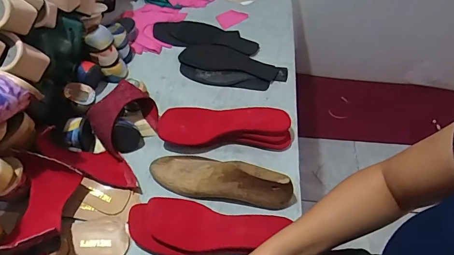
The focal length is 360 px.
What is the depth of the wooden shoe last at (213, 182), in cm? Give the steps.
Edges: (149, 169), (293, 191)
True size ≈ 24.0 cm
Size in the image = √((293 - 149)² + (191 - 169)²) = 146 px
Depth = focal length × true size / size in the image = 360 × 24.0 / 146 = 59.2 cm
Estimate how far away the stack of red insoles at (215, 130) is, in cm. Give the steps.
Edges: (157, 123), (289, 129)
True size ≈ 24.9 cm
Size in the image = √((289 - 157)² + (129 - 123)²) = 132 px
Depth = focal length × true size / size in the image = 360 × 24.9 / 132 = 67.9 cm
